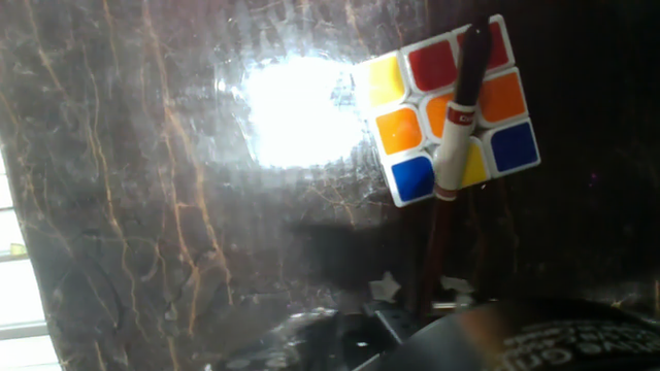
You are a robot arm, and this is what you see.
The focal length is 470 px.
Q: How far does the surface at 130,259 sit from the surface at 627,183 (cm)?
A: 25.1
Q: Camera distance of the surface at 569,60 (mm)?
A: 215
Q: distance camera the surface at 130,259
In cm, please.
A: 24.2
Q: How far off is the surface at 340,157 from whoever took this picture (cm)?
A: 22.8
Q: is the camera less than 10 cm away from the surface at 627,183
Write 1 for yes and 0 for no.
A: 0
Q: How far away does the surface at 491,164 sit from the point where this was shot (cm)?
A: 17.1
